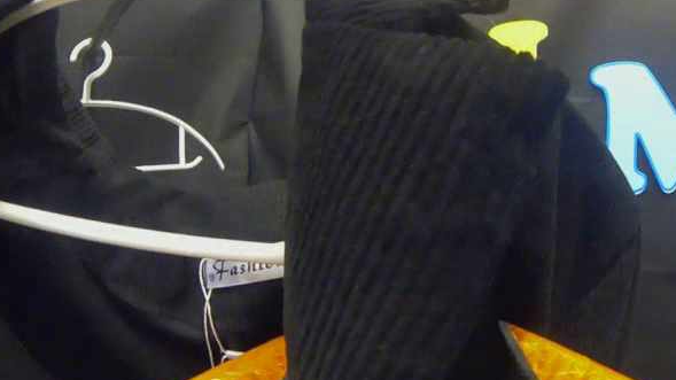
- What's the distance between the surface at (399, 332) and the black ribbed knit garment at (413, 212) (inches)? A rough figure will do.
- approximately 1in
- Say the depth of the black ribbed knit garment at (413, 212). In inches, please. A rough figure will do.
- approximately 3in
- What depth would a depth sensor at the camera report for the surface at (409, 171) (inches)? A rough figure will do.
- approximately 3in
- what depth is the surface at (399, 332) at
In inches, please. A rough figure will do.
- approximately 3in
- How much more depth does the surface at (281, 105) have than the surface at (640, 121) (inches)? A rough figure will do.
- approximately 18in
